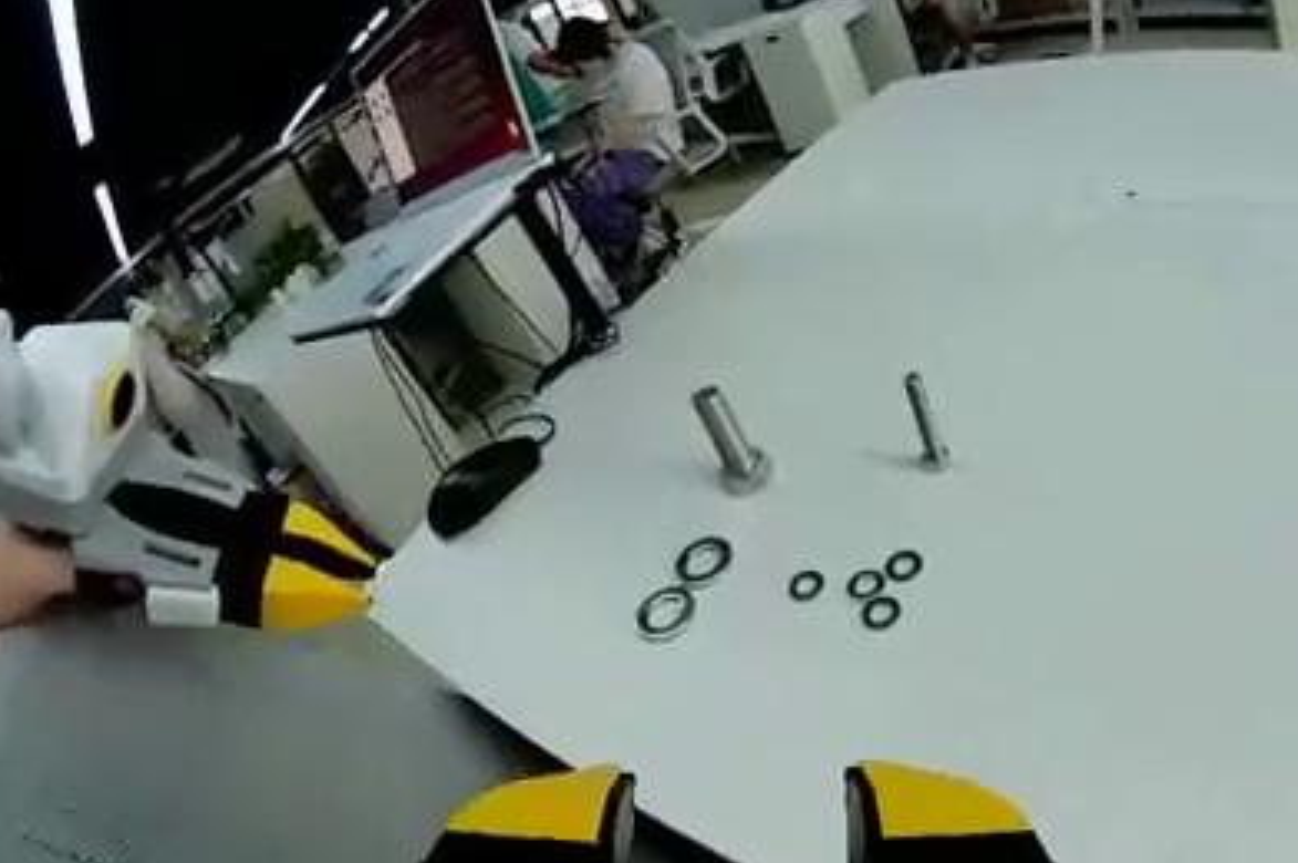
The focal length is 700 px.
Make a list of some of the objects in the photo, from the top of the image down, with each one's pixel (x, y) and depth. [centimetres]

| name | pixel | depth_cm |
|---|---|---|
| metal bolt | [745, 466] | 42.0 |
| black computer mouse | [469, 489] | 54.6 |

